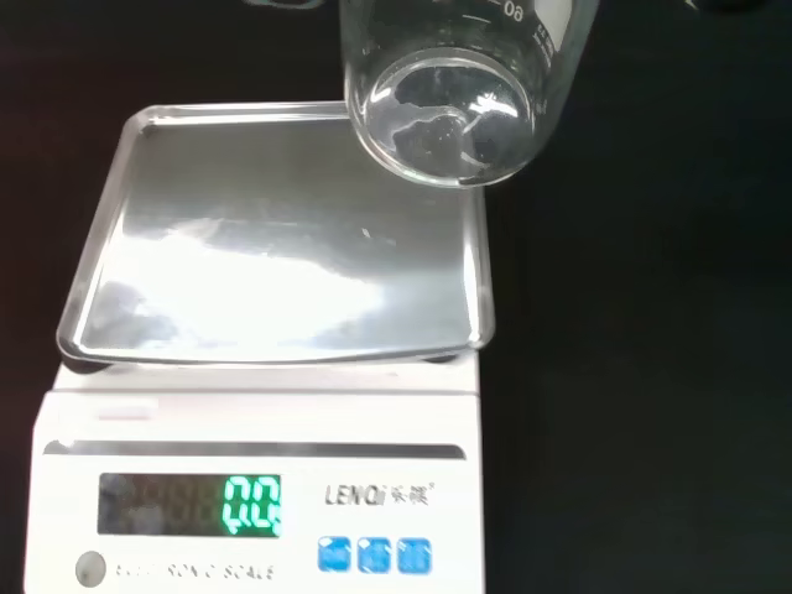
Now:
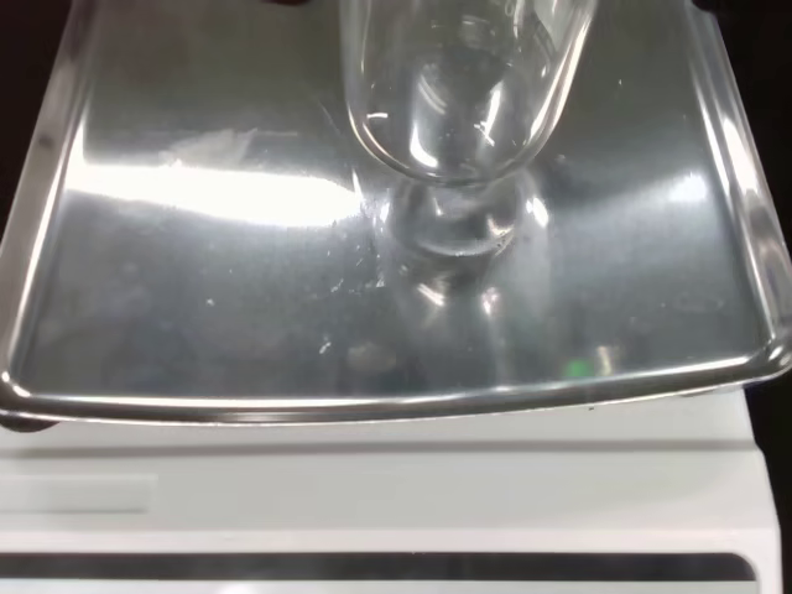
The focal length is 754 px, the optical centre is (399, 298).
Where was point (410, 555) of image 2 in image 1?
[286, 443]
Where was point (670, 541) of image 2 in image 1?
[421, 437]
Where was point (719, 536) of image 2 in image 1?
[446, 435]
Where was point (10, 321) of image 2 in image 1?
[77, 315]
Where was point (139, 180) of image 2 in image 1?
[153, 243]
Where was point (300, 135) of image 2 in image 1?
[247, 222]
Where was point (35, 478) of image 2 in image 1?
[84, 401]
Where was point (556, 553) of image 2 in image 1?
[362, 443]
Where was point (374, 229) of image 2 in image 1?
[283, 274]
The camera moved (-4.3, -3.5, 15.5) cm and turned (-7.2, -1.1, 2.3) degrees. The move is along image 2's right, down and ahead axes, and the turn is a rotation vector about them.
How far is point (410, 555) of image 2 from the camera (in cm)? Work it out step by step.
In image 1: (286, 443)
Lens distortion: small
Corrected for the turn = (286, 443) rotated by (7.2, 1.1, -2.3) degrees = (306, 350)
Shift in y = 350 - 555 = -205 px
Pixels from centre = 350 - 298 = 52 px
Depth = (focal length · move down - pixels from centre · move ahead) / shift = (754 · (-3.5) - 52 · 15.5) / (-205) = (-2639 - 806) / (-205) = -3445 / (-205) = 16.8 cm
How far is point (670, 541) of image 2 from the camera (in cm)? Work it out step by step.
In image 1: (421, 437)
Lens distortion: small
Corrected for the turn = (421, 437) rotated by (7.2, 1.1, -2.3) degrees = (439, 340)
Shift in x = 439 - 670 = -231 px
Pixels from centre = 439 - 399 = 40 px
Depth = (focal length · move right - pixels from centre · move ahead) / shift = (754 · (-4.3) - 40 · 15.5) / (-231) = (-3242.2 - 620) / (-231) = -3862.2 / (-231) = 16.7 cm
